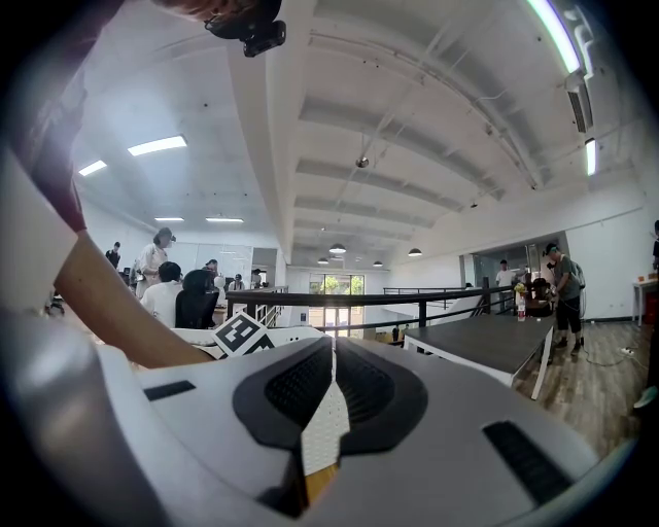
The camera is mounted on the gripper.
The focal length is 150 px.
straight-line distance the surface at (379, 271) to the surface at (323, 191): 4.78 m
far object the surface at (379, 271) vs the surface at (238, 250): the surface at (379, 271)
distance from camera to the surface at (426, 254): 6.18 m
